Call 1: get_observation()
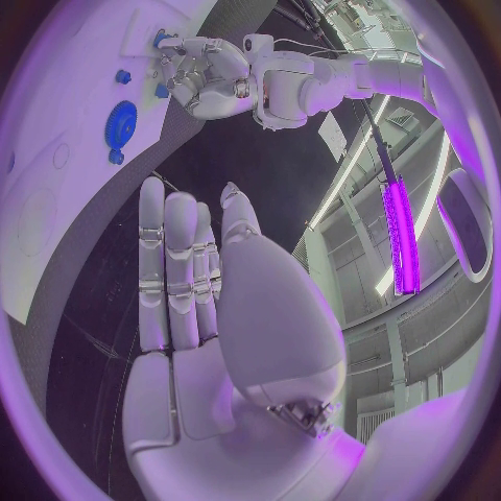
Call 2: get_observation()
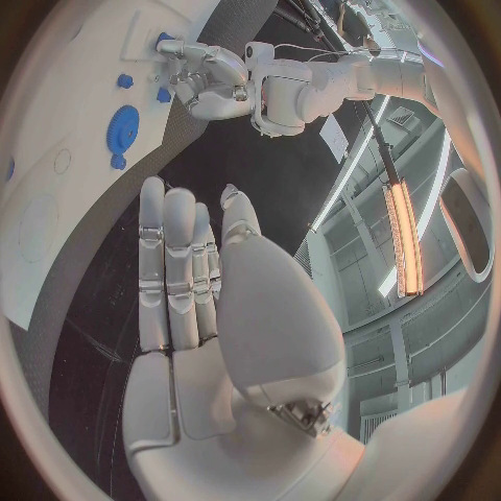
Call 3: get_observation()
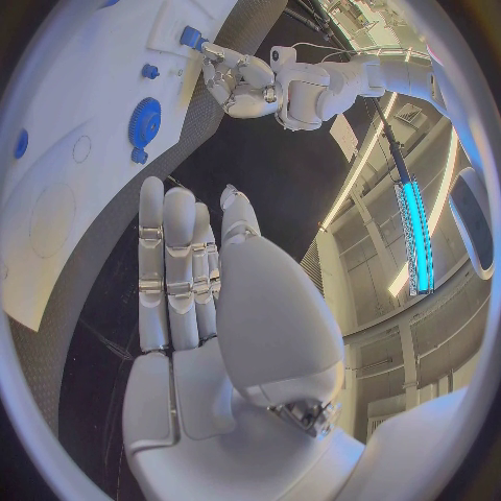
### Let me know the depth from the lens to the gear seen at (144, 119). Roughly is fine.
12 cm.

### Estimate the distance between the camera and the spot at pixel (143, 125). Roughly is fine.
13 cm.

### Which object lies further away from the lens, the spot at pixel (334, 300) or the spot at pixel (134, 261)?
The spot at pixel (334, 300).

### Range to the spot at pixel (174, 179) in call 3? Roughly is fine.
83 cm.

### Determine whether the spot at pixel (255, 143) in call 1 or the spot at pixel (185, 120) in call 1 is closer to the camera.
The spot at pixel (185, 120) in call 1.

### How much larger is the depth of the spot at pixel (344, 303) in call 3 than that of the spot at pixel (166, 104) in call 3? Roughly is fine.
189 cm.

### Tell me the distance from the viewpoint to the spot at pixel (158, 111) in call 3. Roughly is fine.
14 cm.

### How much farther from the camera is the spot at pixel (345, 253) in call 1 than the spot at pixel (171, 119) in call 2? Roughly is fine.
224 cm.

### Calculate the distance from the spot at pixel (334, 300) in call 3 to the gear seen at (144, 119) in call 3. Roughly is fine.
246 cm.

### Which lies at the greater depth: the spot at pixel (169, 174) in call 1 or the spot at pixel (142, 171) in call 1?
The spot at pixel (169, 174) in call 1.

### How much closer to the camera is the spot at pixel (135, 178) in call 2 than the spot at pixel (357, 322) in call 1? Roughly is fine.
115 cm.

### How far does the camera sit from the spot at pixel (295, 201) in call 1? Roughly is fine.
110 cm.

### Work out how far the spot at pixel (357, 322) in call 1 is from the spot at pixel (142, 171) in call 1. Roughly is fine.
224 cm.

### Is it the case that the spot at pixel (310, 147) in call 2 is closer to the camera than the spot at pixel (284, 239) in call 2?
Yes.

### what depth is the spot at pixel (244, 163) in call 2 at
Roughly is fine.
94 cm.

